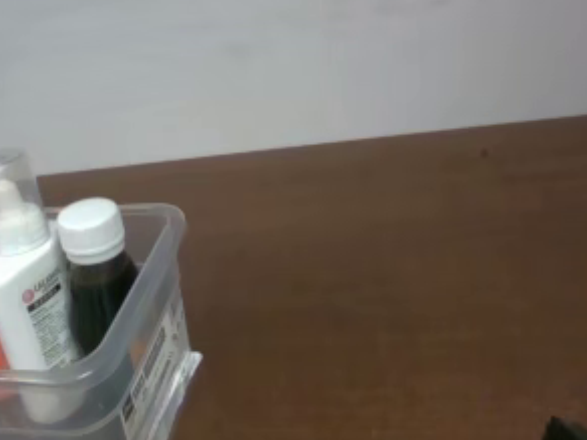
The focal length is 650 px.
The spot at pixel (425, 428) — depth?
31.8 cm

Relative to the camera, is the spot at pixel (340, 274) nearer than the spot at pixel (561, 143)? (yes/no)
yes

40 cm — is the spot at pixel (433, 53) closer than that to the camera? (yes/no)
no

Taking depth into account, what's the distance between the spot at pixel (370, 79) and the spot at pixel (461, 205)?
17.1 cm

